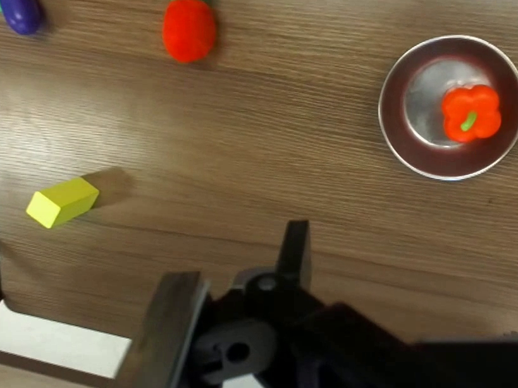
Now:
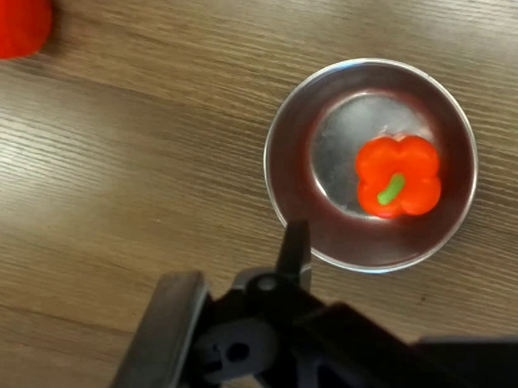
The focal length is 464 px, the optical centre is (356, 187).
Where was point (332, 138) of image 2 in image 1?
[417, 92]
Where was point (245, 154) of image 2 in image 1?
[355, 111]
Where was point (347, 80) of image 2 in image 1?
[428, 51]
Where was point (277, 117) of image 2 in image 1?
[386, 82]
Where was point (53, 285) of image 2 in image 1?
[224, 217]
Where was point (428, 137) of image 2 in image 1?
[489, 84]
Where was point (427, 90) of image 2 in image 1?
[487, 52]
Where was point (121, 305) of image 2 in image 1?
[273, 227]
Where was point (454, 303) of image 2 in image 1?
[512, 204]
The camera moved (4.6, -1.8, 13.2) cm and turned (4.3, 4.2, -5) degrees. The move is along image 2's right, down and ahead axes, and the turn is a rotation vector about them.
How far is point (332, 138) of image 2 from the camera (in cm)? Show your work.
In image 1: (417, 92)
Lens distortion: small
Corrected for the turn = (417, 92) rotated by (-4.3, -4.2, 5) degrees = (389, 132)
Parallax in x = 389 - 332 = 57 px
Pixels from centre = 389 - 356 = 33 px
Depth = (focal length × move right - pixels from centre × move ahead) / parallax = (464 × 4.6 - 33 × 13.2) / 57 = (2134.4 - 435.6) / 57 = 1698.8 / 57 = 29.8 cm
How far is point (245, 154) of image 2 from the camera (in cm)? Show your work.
In image 1: (355, 111)
Lens distortion: small
Corrected for the turn = (355, 111) rotated by (-4.3, -4.2, 5) degrees = (326, 145)
Parallax in x = 326 - 245 = 81 px
Pixels from centre = 326 - 356 = -30 px
Depth = (focal length × move right - pixels from centre × move ahead) / parallax = (464 × 4.6 - (-30) × 13.2) / 81 = (2134.4 - (-396)) / 81 = 2530.4 / 81 = 31.2 cm
